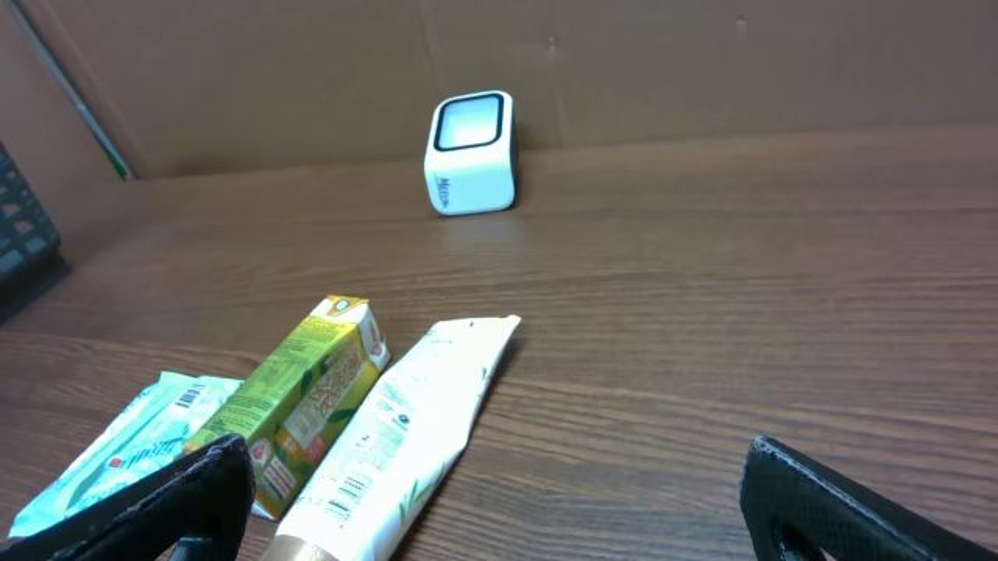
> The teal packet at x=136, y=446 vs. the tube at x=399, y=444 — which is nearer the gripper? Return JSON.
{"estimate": "tube"}
